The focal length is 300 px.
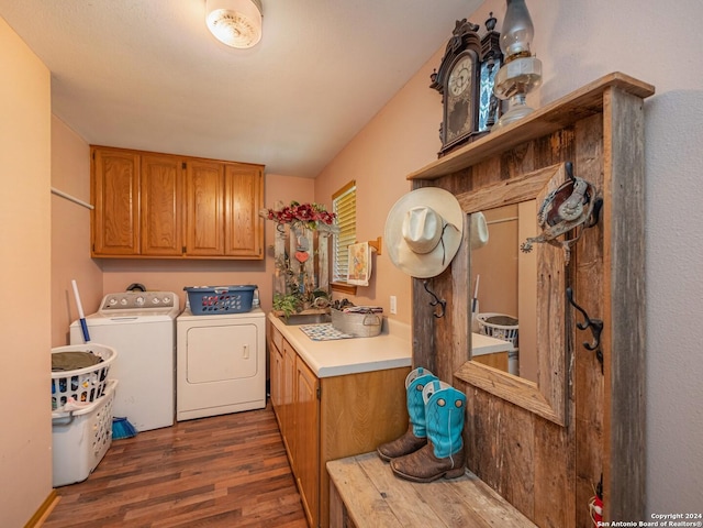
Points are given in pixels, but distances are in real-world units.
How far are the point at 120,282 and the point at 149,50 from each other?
240 cm

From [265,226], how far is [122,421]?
2.14m

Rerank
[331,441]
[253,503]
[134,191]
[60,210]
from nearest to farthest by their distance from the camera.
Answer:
1. [331,441]
2. [253,503]
3. [60,210]
4. [134,191]

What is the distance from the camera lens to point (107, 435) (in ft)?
7.13

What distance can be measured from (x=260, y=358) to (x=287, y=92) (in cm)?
225

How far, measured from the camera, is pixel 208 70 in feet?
5.58

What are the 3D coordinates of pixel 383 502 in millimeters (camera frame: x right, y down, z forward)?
(112, 820, 1049)

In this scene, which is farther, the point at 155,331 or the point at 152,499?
the point at 155,331

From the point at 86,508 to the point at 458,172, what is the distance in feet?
8.49

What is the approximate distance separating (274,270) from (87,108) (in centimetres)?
210

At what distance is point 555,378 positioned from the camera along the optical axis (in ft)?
2.89

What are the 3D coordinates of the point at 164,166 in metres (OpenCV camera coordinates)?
(-1.81, -0.94, 2.94)

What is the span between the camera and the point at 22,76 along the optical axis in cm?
150

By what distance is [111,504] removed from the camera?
169cm

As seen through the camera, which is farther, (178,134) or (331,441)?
(178,134)

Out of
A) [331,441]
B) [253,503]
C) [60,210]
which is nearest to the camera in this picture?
[331,441]

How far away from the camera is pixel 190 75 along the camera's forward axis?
68.8 inches

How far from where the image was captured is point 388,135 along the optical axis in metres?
2.04

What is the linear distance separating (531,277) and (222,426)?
2651mm

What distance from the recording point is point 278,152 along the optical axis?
2.94 m

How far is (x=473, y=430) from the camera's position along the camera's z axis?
119cm

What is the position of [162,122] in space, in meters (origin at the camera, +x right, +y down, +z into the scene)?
(-1.46, -1.08, 2.34)

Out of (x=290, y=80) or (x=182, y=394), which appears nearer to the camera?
(x=290, y=80)
